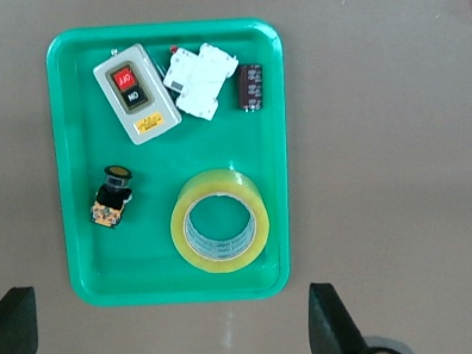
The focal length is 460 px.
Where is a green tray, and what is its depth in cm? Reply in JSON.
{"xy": [130, 264], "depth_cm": 58.1}
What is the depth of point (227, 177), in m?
0.528
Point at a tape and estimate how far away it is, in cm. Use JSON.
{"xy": [217, 256], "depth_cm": 53.2}
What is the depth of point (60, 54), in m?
0.512
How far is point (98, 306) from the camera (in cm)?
59.2
